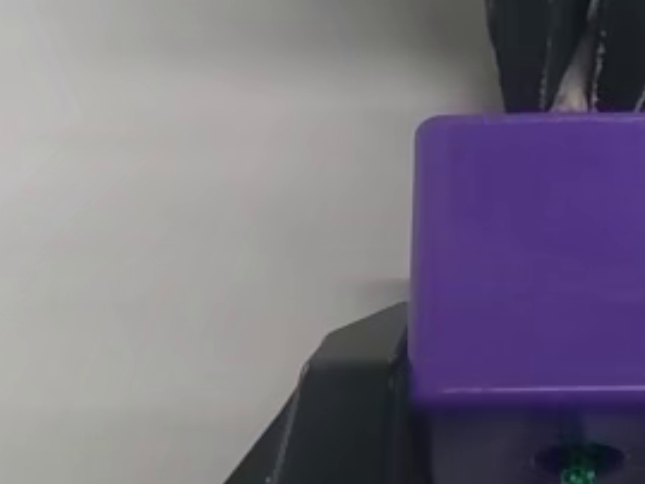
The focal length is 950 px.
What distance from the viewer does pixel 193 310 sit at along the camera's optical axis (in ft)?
0.37

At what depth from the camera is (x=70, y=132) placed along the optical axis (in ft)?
0.44

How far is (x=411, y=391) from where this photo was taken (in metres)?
0.08

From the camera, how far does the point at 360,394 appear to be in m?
0.07

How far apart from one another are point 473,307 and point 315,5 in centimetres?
7.7

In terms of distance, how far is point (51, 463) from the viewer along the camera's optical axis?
107 mm

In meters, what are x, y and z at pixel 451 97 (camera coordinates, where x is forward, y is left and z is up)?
(0.127, -0.018, 0.020)

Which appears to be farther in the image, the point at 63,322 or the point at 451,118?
the point at 63,322

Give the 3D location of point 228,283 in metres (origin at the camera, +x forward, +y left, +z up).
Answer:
(0.115, 0.011, -0.005)

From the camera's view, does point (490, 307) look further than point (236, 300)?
No

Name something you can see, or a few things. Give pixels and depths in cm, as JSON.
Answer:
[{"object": "purple block", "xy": [581, 303], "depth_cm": 7.5}]

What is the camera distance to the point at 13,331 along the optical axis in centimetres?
11.6

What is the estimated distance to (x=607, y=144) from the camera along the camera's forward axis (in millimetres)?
82

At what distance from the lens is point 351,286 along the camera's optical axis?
11.2 cm

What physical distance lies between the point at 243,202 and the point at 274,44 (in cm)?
2.8
